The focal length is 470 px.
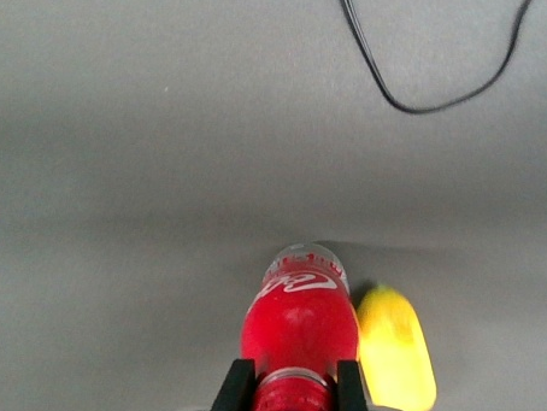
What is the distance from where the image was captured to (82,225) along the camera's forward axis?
32.1 centimetres

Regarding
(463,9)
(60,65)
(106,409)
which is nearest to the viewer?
(463,9)

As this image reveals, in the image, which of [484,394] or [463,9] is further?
[484,394]

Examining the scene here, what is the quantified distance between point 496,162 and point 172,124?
0.704ft

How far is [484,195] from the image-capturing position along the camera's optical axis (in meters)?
0.301

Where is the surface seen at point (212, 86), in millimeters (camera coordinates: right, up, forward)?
(-38, 76, 305)

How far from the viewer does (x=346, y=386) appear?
0.126 meters

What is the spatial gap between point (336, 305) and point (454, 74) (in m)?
0.192

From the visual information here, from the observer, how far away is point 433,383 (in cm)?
27.3

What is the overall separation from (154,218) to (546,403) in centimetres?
30.8

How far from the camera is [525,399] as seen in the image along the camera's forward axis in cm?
31.4

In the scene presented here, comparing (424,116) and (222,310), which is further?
(222,310)

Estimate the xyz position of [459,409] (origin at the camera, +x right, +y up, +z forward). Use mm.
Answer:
(135, -148, 318)

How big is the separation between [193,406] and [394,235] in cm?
18.7

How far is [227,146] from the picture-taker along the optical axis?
0.309 m

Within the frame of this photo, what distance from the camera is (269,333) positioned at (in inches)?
6.53

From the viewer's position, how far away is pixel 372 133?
11.88 inches

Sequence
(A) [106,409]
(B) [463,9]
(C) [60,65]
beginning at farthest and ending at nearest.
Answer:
(A) [106,409]
(C) [60,65]
(B) [463,9]

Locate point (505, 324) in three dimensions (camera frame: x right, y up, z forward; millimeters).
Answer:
(163, -84, 309)

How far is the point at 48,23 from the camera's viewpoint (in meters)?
0.308

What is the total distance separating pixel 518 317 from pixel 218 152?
0.776 feet

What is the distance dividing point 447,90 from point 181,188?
0.608ft
